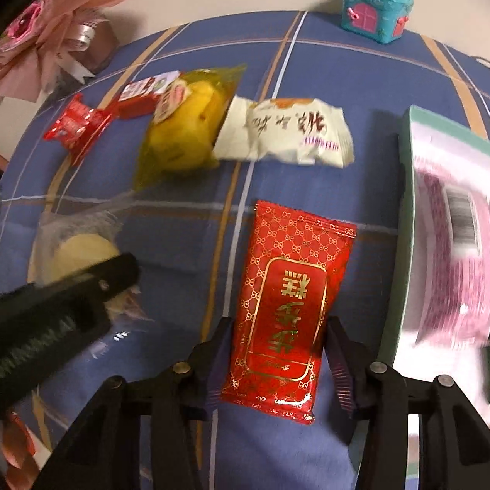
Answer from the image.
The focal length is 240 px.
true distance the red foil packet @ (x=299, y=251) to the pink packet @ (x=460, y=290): 0.089 m
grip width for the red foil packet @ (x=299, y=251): 0.044 m
